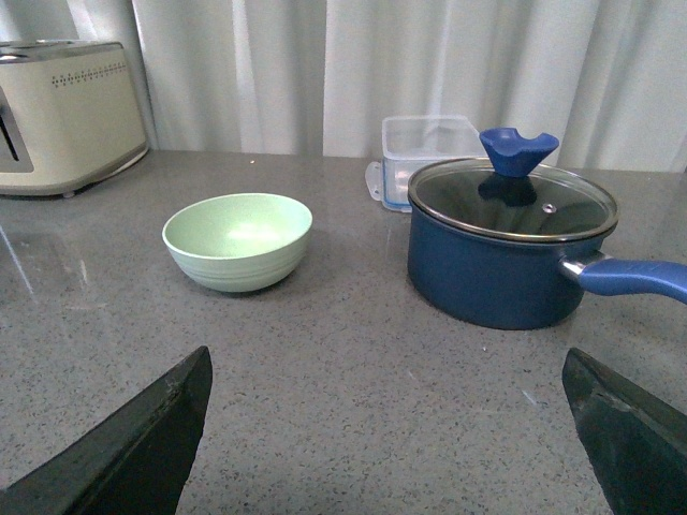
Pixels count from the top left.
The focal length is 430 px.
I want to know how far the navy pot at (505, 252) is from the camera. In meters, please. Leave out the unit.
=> 0.305
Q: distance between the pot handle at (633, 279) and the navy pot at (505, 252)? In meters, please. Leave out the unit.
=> 0.079
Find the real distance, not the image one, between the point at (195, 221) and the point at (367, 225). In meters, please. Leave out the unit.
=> 0.197
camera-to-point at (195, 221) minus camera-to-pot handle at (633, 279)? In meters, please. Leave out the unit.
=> 0.159
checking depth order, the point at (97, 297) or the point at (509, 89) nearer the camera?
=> point at (97, 297)
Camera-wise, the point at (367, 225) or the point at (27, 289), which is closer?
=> point at (27, 289)
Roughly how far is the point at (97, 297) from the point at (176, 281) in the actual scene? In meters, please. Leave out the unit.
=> 0.070
